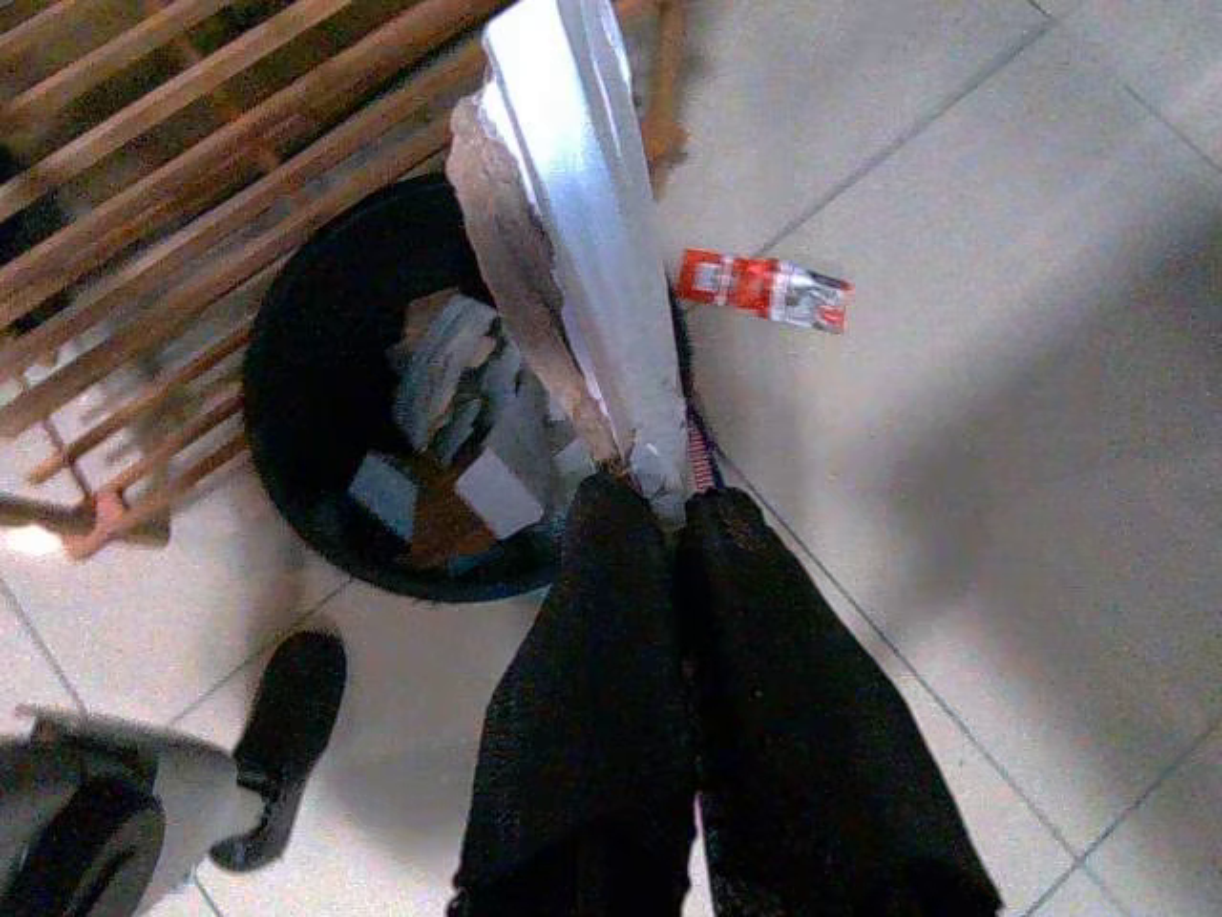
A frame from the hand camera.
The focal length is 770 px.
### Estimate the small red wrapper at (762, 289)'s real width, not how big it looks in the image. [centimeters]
5.9cm.

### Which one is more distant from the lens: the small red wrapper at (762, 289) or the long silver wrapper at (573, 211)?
The small red wrapper.

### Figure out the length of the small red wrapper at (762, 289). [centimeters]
17.1cm.

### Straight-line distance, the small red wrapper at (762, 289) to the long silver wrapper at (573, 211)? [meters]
0.697m.

